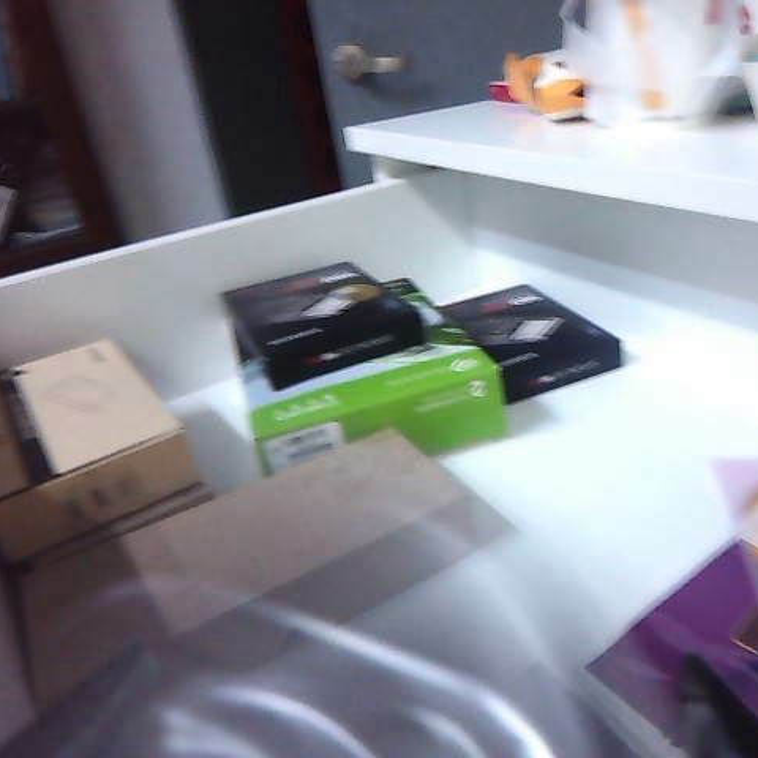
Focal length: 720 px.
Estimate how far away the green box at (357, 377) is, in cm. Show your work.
True span: about 14.1 cm
Opposite edges: (247, 398), (484, 353)
Span in the image = sqrt((484 - 247)^2 + (398 - 353)^2) = 241 px
Distance from the camera = focal length * true span / span in the image = 720 * 14.1 / 241 = 42.1 cm
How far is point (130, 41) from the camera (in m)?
1.787
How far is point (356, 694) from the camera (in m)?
0.281
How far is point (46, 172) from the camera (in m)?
1.802
